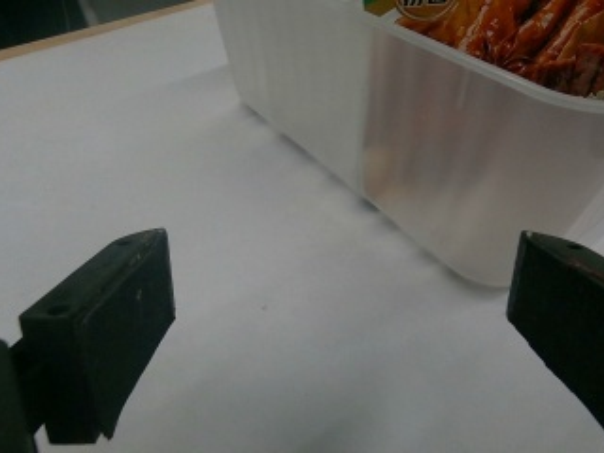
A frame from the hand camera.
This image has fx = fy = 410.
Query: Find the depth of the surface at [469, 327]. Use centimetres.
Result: 16.2
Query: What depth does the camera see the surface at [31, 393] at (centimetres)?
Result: 6.0
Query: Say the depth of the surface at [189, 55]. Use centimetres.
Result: 33.9
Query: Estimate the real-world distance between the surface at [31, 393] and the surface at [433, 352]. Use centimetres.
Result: 13.4
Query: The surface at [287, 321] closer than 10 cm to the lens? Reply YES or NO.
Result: NO
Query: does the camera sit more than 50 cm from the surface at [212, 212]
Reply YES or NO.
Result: NO
